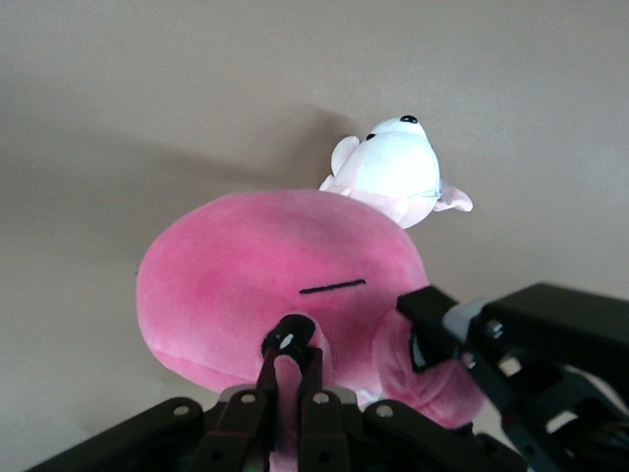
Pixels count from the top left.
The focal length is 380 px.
Who's farther from the camera here, the spot at [363, 245] or the spot at [34, 119]? Tell me briefly.
The spot at [34, 119], by depth.
Can you tell how far the spot at [446, 36] is from the camera? Tell me briefly.
That's 45.0 cm.
how far away is the spot at [220, 40] from the camera in this shot
Tell me briefly.
It's 41.3 cm away.
By how much does the camera's distance to the spot at [103, 401] exceed its distance to the spot at [337, 135]? Tell me briefly.
About 7.9 cm further away.
